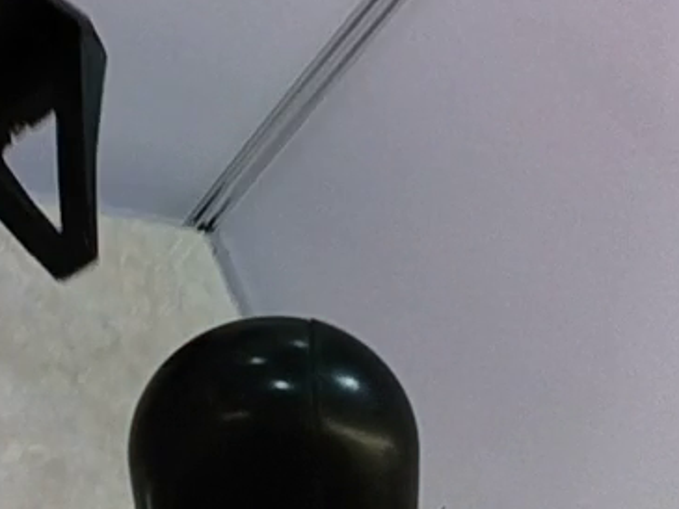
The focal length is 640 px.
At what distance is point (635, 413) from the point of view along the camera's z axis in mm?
506

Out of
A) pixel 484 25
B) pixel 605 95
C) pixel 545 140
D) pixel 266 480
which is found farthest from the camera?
pixel 484 25

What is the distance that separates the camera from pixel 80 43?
0.180 m

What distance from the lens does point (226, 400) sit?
7.3cm

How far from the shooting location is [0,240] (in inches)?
23.22

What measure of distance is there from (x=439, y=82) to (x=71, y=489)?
55.1 cm

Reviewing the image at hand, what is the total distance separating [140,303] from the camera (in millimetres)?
674

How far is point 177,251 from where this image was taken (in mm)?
785

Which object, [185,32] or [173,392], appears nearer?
[173,392]

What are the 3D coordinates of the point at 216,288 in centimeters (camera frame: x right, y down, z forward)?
(-15.3, 4.4, 78.6)

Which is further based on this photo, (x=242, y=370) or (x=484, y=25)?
(x=484, y=25)

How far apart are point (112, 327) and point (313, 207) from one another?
289mm

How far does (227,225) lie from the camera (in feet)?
2.902

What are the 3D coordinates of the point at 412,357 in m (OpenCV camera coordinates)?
(0.077, 0.109, 0.663)

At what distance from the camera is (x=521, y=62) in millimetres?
619

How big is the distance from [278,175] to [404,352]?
0.990 ft

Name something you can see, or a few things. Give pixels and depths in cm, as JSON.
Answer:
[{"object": "case", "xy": [276, 450], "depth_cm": 7.3}]

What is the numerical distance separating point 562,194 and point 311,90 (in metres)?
0.359
